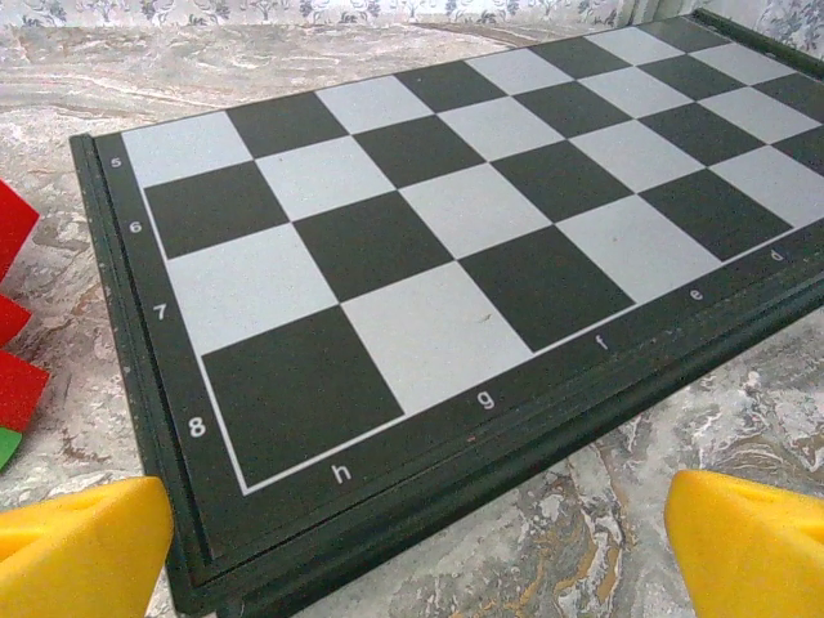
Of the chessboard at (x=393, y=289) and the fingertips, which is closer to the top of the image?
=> the chessboard at (x=393, y=289)
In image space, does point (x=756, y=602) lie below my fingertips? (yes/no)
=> yes
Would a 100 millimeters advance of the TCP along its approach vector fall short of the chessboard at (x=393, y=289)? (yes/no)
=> no
